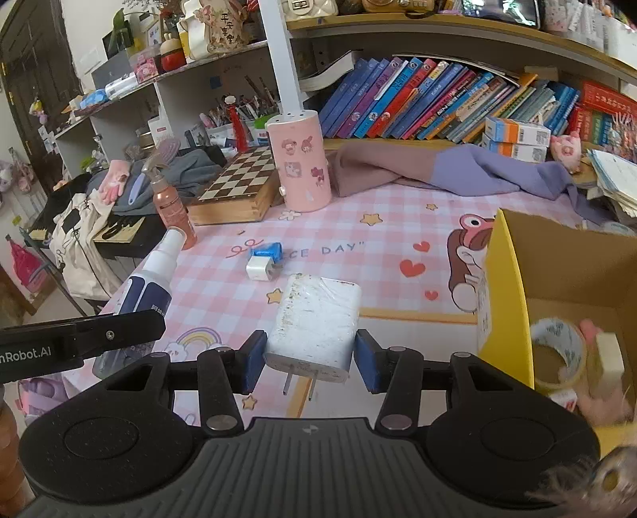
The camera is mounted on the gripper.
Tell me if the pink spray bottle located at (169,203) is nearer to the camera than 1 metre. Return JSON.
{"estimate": true}
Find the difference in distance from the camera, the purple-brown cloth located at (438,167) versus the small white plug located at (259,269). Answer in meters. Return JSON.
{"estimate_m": 0.097}
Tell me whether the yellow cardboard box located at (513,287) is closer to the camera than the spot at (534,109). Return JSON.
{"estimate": true}
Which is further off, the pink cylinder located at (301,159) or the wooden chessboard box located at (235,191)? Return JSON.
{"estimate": "wooden chessboard box"}
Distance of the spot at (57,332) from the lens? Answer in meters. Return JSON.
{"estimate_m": 0.088}
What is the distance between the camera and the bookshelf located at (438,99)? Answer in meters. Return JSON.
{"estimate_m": 0.526}
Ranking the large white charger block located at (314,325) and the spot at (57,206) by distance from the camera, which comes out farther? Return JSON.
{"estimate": "spot at (57,206)"}
